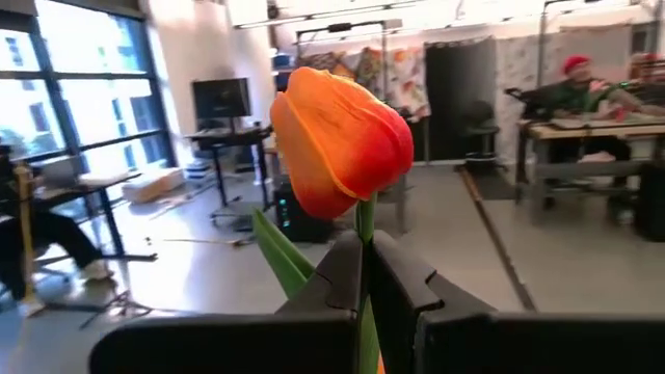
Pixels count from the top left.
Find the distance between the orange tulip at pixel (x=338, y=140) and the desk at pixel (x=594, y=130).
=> 3.18 metres
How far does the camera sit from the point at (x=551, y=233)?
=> 2.85 metres
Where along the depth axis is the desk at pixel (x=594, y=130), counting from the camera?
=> 2.56 metres
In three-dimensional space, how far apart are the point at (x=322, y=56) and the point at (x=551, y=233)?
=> 3.79 metres
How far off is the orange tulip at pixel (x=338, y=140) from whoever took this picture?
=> 0.09 metres
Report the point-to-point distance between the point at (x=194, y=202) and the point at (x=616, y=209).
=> 4.69 metres
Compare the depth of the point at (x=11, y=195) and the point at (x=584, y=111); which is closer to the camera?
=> the point at (x=11, y=195)
